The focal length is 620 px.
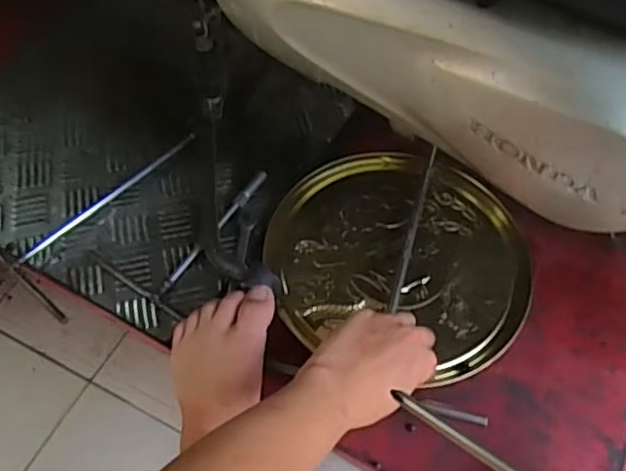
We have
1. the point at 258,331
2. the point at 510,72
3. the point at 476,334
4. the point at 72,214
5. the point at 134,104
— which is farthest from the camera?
the point at 134,104

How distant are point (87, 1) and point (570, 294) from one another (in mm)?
633

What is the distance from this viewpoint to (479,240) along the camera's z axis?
65.8 cm

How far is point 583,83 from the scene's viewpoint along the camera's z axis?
1.121 feet

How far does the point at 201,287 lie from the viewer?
61.4 cm

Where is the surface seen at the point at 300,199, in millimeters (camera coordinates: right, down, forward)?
(-13, -39, 675)

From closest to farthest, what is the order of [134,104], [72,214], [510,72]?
[510,72] < [72,214] < [134,104]

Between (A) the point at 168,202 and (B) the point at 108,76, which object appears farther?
(B) the point at 108,76

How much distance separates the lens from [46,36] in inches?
29.13

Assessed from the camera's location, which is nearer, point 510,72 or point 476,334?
point 510,72

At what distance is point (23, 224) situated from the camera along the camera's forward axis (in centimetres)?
64.8

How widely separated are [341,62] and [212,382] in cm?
27.2

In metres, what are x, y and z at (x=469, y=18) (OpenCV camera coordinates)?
(0.089, -0.123, 0.353)

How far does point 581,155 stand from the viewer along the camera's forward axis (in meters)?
0.35

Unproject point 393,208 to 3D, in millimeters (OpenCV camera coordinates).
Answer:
(85, -28, 658)

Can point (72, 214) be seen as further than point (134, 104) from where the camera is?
No

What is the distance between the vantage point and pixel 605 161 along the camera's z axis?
0.35 metres

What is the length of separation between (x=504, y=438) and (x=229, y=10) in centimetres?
41.7

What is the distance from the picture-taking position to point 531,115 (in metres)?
0.35

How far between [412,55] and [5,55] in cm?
55.5

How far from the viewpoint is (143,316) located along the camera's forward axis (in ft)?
1.95

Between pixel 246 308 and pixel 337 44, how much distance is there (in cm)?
23.5

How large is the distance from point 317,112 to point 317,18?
34.5cm
